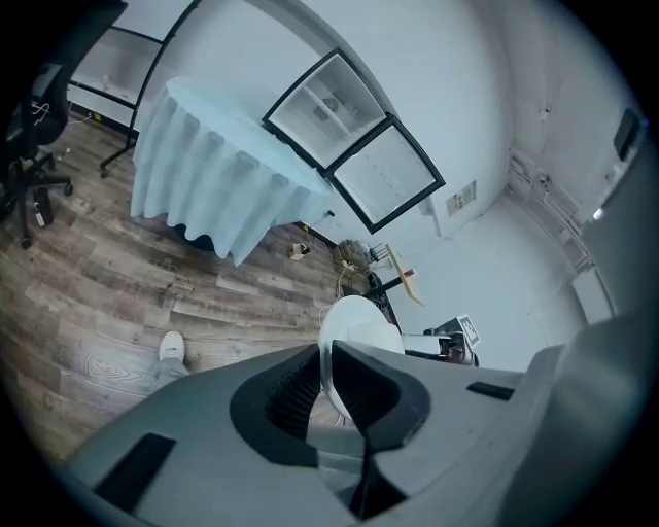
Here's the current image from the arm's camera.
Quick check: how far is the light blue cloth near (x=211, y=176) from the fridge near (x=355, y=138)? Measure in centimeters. 69.3 centimetres
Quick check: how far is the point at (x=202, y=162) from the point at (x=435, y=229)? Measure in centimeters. 275.8 centimetres
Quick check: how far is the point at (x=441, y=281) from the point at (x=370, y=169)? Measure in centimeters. 231.3 centimetres
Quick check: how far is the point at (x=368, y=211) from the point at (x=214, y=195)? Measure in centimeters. 65.8 centimetres
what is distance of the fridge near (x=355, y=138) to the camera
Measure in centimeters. 66.3 centimetres
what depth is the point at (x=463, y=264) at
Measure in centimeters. 203.9 centimetres
